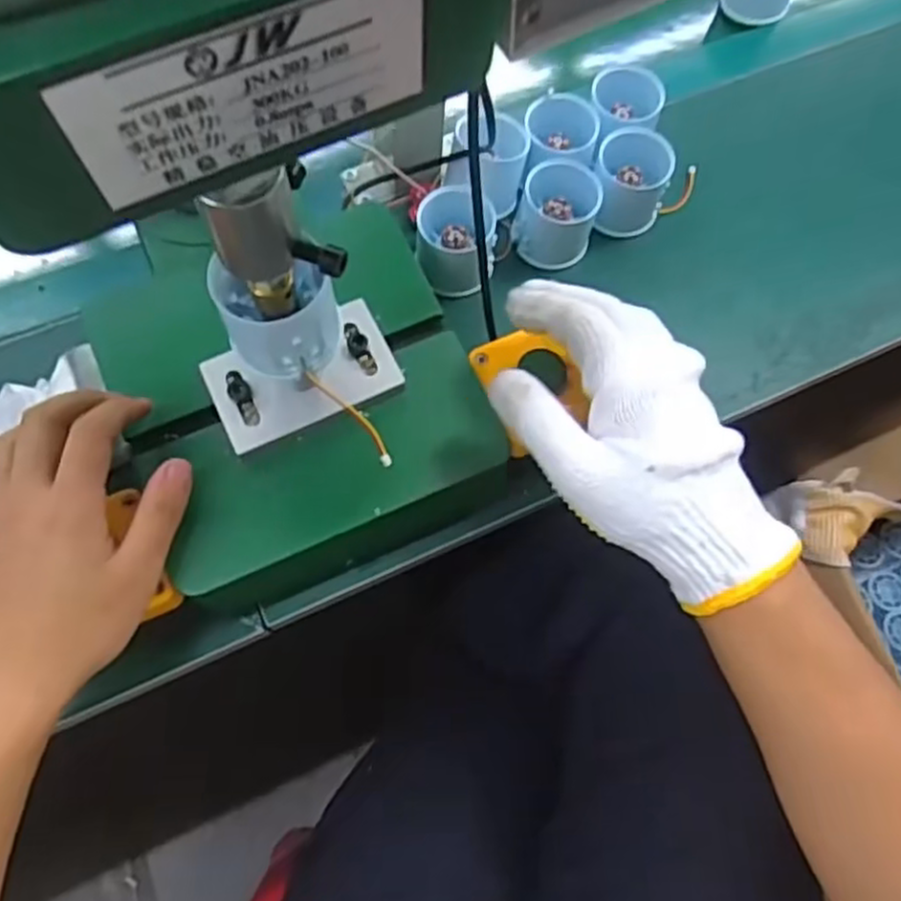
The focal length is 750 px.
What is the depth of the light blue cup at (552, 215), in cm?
52.0
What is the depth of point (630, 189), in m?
0.50
